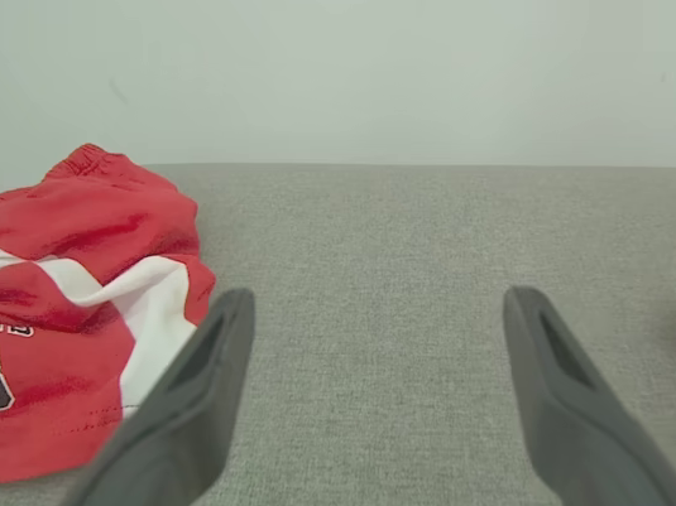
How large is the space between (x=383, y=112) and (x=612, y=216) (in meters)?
0.309

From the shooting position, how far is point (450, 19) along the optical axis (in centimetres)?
58.0

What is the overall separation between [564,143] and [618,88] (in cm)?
7.1

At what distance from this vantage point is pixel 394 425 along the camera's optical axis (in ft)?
0.771

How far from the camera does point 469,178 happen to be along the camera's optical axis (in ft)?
1.450

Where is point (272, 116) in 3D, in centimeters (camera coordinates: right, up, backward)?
(-6.6, 13.9, -63.9)

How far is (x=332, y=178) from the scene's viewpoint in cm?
45.8

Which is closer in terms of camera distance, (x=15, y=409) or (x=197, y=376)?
(x=197, y=376)

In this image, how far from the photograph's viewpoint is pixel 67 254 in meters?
0.315

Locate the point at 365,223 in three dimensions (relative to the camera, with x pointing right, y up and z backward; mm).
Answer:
(18, 18, -376)

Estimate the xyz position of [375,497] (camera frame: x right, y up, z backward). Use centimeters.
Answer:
(1.4, -8.7, -21.1)

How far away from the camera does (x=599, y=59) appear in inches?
22.85

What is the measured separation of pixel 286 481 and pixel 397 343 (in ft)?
0.271

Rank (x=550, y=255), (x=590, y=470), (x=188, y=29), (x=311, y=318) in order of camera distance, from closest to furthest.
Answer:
(x=590, y=470), (x=311, y=318), (x=550, y=255), (x=188, y=29)

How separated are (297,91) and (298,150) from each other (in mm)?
61

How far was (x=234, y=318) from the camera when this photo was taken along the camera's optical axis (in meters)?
0.098

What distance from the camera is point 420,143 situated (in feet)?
2.087

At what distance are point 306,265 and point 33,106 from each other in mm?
471

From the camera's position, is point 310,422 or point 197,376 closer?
point 197,376

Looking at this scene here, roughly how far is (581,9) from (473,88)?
120mm

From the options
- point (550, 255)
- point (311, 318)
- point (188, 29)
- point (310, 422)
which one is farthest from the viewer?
point (188, 29)

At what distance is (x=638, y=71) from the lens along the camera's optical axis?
1.904 ft

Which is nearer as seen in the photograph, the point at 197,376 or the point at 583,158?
the point at 197,376
